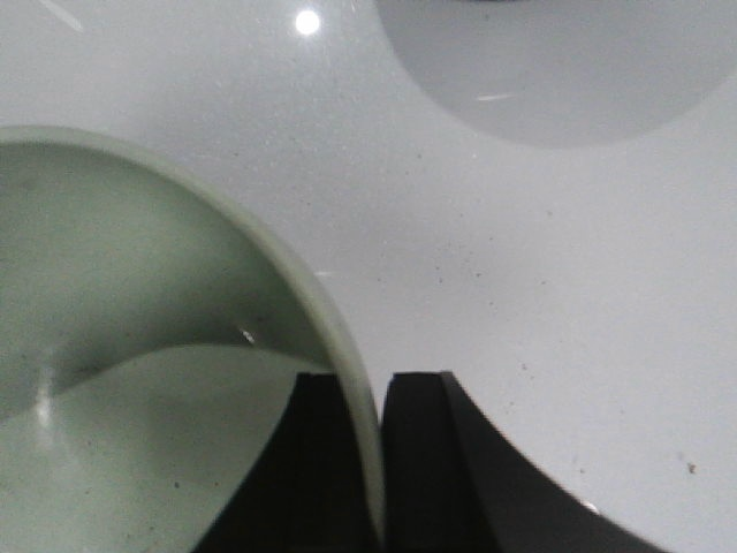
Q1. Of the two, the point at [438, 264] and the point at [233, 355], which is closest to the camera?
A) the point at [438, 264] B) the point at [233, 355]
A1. B

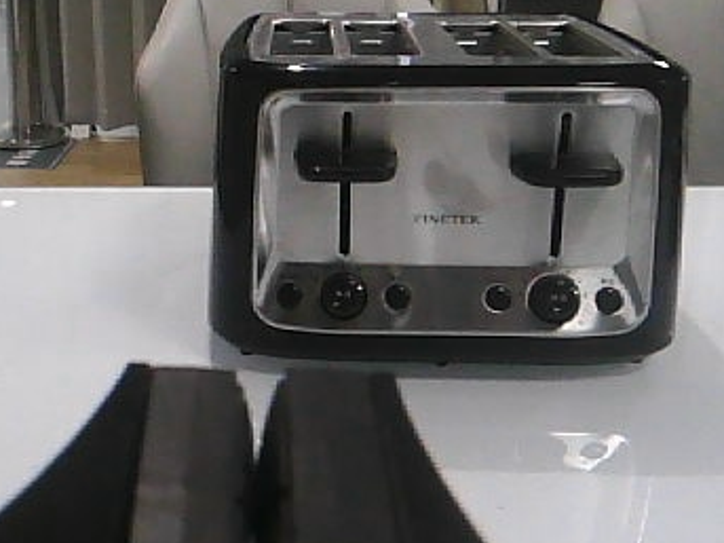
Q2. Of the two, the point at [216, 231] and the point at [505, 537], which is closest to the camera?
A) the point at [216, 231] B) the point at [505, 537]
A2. B

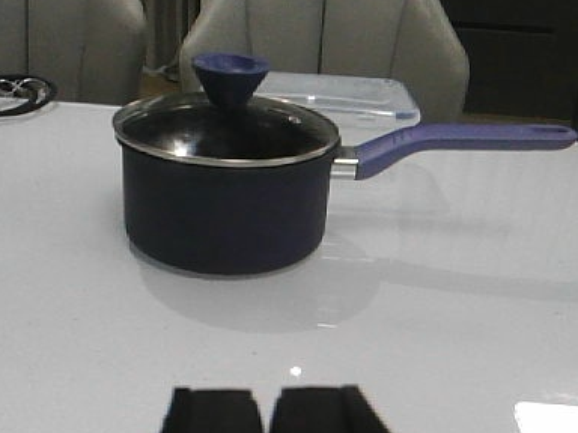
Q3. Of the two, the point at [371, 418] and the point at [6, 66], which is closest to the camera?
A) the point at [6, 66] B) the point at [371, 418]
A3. B

